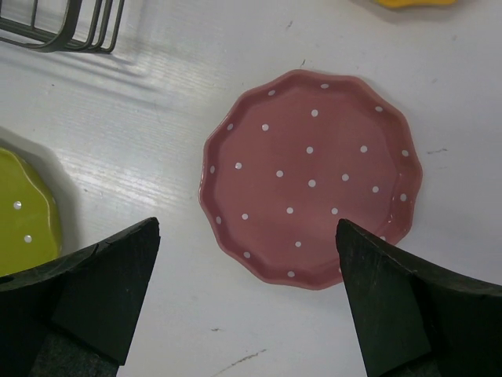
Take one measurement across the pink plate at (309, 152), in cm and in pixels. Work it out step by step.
Physical size ~ 19.3 cm
Edges: (211, 224), (409, 133)
Size in pixels = sqrt((409 - 211)**2 + (224 - 133)**2) = 218 px
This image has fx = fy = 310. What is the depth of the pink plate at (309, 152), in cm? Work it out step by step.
Depth = focal length * physical size / size in pixels = 310 * 19.3 / 218 = 27.4 cm
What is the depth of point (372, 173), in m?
0.285
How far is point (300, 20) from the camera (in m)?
0.273
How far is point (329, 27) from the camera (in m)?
0.274
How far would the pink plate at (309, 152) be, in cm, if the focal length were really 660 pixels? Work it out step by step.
Depth = focal length * physical size / size in pixels = 660 * 19.3 / 218 = 58.4 cm
